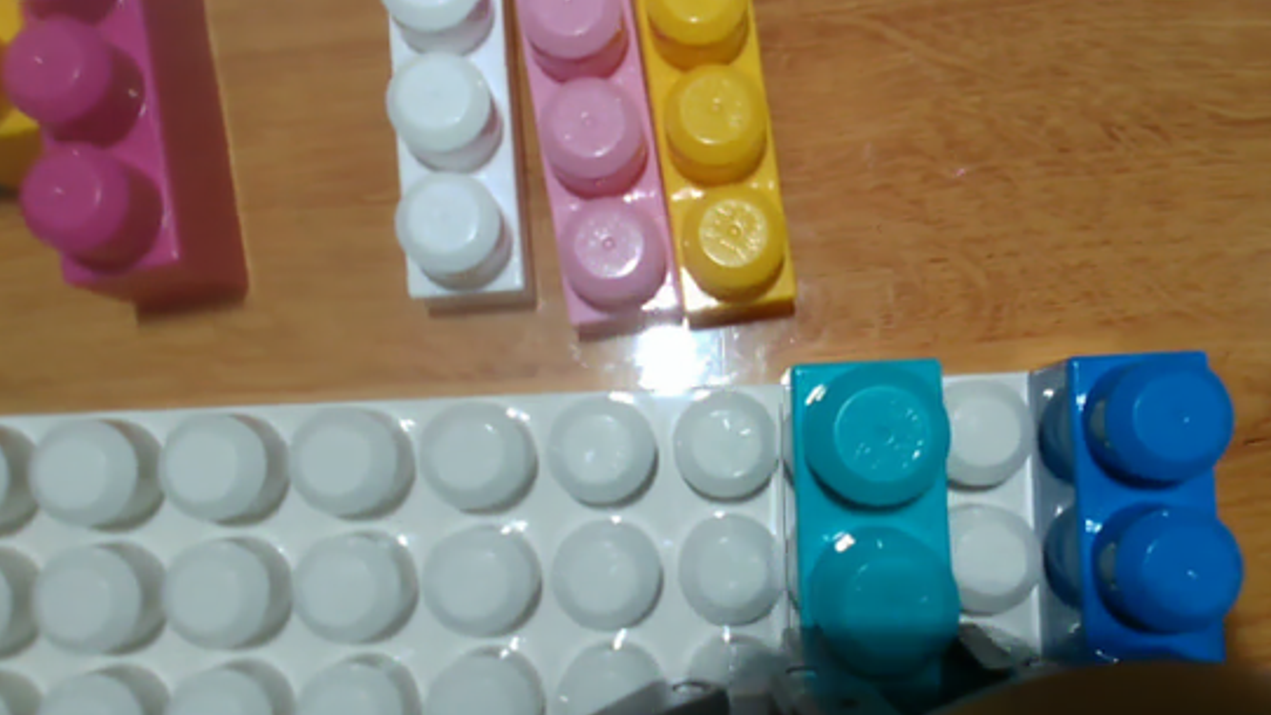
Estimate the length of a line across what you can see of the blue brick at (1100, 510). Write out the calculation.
True size ≈ 4.0 cm
Edge pixels: (1039, 513), (1212, 505)
Size in the image = √((1212 − 1039)² + (513 − 505)²) = 173 px
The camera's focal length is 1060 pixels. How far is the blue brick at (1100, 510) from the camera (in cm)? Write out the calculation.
Distance = focal length × true size / size in the image = 1060 × 4.0 / 173 = 24.5 cm
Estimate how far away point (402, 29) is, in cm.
28.0
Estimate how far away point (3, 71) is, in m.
0.25
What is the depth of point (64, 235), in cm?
24.8
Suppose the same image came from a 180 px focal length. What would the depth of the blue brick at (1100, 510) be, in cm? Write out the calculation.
Distance = focal length × true size / size in the image = 180 × 4.0 / 173 = 4.2 cm
